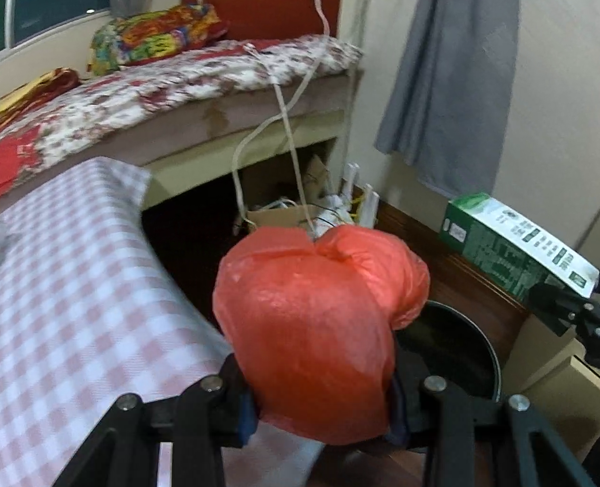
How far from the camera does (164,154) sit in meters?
0.521

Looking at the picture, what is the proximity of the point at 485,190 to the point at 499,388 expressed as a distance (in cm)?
37.9

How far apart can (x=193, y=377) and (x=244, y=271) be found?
8.9cm

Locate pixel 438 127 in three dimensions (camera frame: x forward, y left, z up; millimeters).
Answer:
(493, -267, 232)

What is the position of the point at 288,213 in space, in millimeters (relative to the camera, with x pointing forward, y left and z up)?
(826, 33, 86)

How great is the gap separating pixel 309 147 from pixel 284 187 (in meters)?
0.169

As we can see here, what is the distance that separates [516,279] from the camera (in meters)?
0.158

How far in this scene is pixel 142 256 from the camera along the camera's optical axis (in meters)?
0.223

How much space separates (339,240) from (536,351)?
0.576 m

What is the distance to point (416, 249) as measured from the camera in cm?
86.4

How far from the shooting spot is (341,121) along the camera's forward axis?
33.41 inches

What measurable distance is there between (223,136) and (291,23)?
21.98 inches

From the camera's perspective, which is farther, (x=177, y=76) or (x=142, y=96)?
(x=177, y=76)

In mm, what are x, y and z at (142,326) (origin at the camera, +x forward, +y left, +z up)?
(164, 103, -52)

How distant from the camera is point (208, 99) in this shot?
1.685ft

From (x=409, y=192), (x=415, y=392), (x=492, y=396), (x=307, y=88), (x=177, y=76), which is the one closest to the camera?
(x=415, y=392)

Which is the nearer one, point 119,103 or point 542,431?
point 542,431

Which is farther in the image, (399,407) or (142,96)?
(142,96)

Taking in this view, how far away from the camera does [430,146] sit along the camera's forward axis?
52.9cm

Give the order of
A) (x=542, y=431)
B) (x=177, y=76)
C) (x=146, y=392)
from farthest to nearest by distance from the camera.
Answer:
1. (x=177, y=76)
2. (x=146, y=392)
3. (x=542, y=431)

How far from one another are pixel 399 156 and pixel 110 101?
76.3 cm

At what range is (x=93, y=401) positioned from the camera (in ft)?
0.403

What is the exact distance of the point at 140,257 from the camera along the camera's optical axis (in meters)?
0.219
